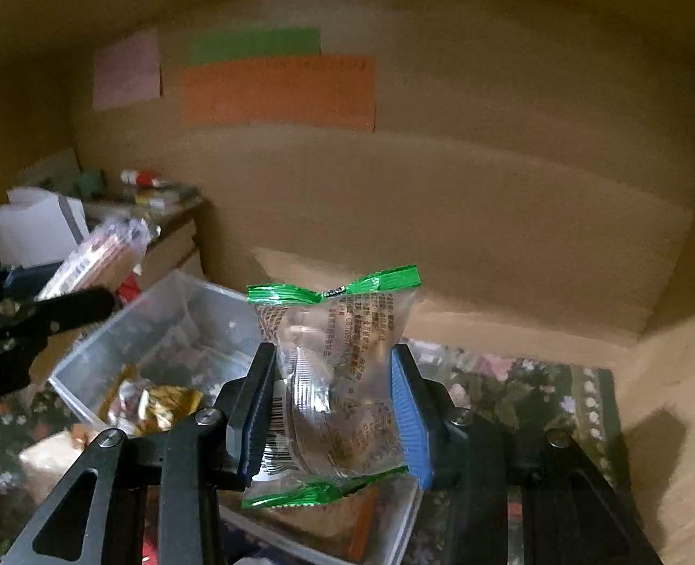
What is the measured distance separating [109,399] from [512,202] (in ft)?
1.178

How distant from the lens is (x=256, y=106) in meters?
0.266

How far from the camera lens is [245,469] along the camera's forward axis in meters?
0.065

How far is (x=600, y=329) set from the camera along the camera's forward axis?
0.269 meters

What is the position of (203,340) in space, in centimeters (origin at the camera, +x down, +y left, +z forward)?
(5.9, 14.5, 31.5)

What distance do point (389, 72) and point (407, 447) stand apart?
248 millimetres

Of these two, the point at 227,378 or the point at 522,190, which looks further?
the point at 227,378

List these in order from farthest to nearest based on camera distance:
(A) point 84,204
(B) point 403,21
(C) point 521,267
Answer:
(A) point 84,204, (C) point 521,267, (B) point 403,21

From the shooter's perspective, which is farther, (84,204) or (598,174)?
(84,204)

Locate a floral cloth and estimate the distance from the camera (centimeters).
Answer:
(529,378), 28.4 centimeters

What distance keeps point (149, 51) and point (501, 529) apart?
43.6 cm

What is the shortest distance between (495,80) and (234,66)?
0.224m

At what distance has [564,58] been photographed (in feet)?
0.551

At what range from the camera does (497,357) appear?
30.5cm

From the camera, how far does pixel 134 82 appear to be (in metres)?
0.278

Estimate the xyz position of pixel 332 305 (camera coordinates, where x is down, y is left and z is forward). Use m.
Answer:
(0.009, 0.006, 0.124)

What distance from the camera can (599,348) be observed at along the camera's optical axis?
278 millimetres

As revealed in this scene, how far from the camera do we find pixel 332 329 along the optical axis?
0.115m
